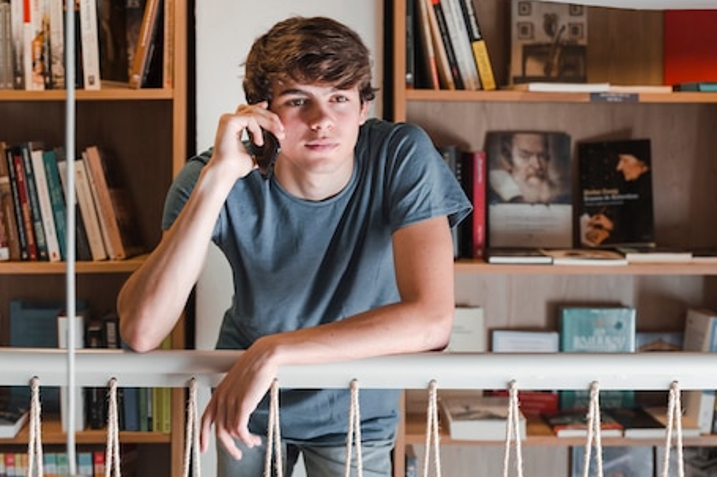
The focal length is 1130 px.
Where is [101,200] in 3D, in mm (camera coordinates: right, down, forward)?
(-597, -88, 2620)

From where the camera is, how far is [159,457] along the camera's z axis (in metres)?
2.86

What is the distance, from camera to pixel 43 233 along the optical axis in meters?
2.62

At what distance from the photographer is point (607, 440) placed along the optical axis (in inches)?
104

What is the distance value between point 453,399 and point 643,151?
2.54ft

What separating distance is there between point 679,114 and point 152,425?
151 cm

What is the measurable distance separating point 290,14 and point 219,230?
86 cm

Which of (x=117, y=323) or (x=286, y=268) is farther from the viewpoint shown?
(x=117, y=323)

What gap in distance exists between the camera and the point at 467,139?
9.37ft

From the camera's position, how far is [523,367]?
1248 mm

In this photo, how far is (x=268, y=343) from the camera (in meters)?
1.28

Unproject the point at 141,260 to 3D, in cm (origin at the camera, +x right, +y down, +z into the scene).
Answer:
(-51, 5, 262)

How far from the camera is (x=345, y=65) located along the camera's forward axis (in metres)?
1.72

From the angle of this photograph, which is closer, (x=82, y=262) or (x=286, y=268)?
(x=286, y=268)

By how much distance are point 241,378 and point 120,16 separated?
1.62 metres

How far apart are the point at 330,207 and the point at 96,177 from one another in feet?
3.35

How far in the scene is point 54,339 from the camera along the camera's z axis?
272 centimetres

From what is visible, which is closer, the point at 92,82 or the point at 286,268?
the point at 286,268

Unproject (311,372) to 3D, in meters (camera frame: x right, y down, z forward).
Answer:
(-0.05, 0.15, 1.26)

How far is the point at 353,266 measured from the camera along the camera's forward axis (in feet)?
5.88

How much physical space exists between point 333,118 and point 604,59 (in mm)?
1327
